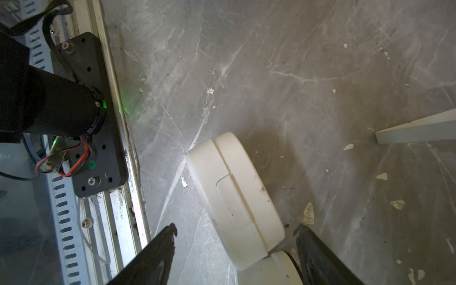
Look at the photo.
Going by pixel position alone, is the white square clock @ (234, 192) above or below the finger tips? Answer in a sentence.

The white square clock @ (234, 192) appears above the finger tips in the image.

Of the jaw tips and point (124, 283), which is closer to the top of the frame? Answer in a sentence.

The jaw tips are nearer the top of the frame than point (124, 283).

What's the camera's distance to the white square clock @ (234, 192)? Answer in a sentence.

The camera depth at the white square clock @ (234, 192) is 11.5 centimetres.

